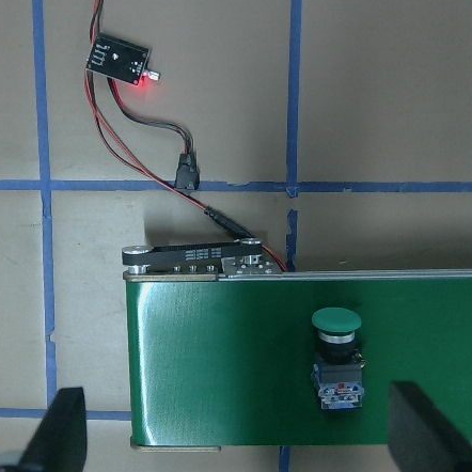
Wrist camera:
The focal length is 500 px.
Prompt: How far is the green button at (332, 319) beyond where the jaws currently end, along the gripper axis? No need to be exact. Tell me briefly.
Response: The green button at (332, 319) is 10 in ahead.

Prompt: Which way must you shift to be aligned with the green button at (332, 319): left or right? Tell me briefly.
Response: The answer is right.

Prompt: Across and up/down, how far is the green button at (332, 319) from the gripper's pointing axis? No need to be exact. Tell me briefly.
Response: Move 4 in to the right and 2 in down.

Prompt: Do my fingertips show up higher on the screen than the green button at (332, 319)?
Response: No.

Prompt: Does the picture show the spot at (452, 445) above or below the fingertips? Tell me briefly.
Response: The spot at (452, 445) appears below the fingertips in the picture.

